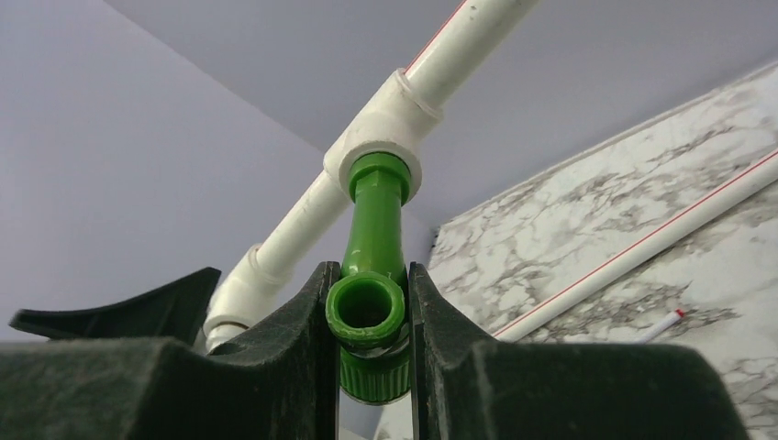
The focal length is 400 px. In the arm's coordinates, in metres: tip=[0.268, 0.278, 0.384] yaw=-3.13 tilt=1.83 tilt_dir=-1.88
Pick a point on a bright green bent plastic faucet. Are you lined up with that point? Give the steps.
Bright green bent plastic faucet: pixel (374, 220)
Where the gripper would land if lowered vertically: below the image
Offset right in the image ≈ 0.015 m
Offset up in the image ≈ 0.003 m
Image right, in the arm's axes = (cos(yaw), sin(yaw)) = (cos(-3.13), sin(-3.13)) = (-1.000, -0.012)
Image up, in the arm's axes = (-sin(yaw), cos(yaw)) = (0.012, -1.000)
Move = offset right × image right + offset up × image up = 0.015 × (-1.000, -0.012) + 0.003 × (0.012, -1.000) = (-0.015, -0.003) m
New position = tip + move = (0.268, 0.278) + (-0.015, -0.003) = (0.253, 0.275) m
Distance to move = √((-0.015)² + (-0.003)²) = 0.015 m
Lined up (within 0.02 m)? 0.015 < 0.02, so yes
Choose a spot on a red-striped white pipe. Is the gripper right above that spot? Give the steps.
Red-striped white pipe: pixel (463, 37)
Where the gripper would land if lowered vertically: below the image
Offset right in the image ≈ 0.084 m
Offset up in the image ≈ 0.061 m
Image right, in the arm's axes = (cos(yaw), sin(yaw)) = (cos(-3.13), sin(-3.13)) = (-1.000, -0.012)
Image up, in the arm's axes = (-sin(yaw), cos(yaw)) = (0.012, -1.000)
Move = offset right × image right + offset up × image up = 0.084 × (-1.000, -0.012) + 0.061 × (0.012, -1.000) = (-0.083, -0.062) m
New position = tip + move = (0.268, 0.278) + (-0.083, -0.062) = (0.185, 0.216) m
Distance to move = √((-0.083)² + (-0.062)²) = 0.104 m
Lined up (within 0.02 m)? 0.104 ≥ 0.02, so no
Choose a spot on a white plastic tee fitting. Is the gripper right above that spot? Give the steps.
White plastic tee fitting: pixel (381, 128)
Where the gripper would land if lowered vertically: below the image
Offset right in the image ≈ 0.033 m
Offset up in the image ≈ 0.050 m
Image right, in the arm's axes = (cos(yaw), sin(yaw)) = (cos(-3.13), sin(-3.13)) = (-1.000, -0.012)
Image up, in the arm's axes = (-sin(yaw), cos(yaw)) = (0.012, -1.000)
Move = offset right × image right + offset up × image up = 0.033 × (-1.000, -0.012) + 0.050 × (0.012, -1.000) = (-0.032, -0.050) m
New position = tip + move = (0.268, 0.278) + (-0.032, -0.050) = (0.236, 0.228) m
Distance to move = √((-0.032)² + (-0.050)²) = 0.059 m
Lined up (within 0.02 m)? 0.059 ≥ 0.02, so no
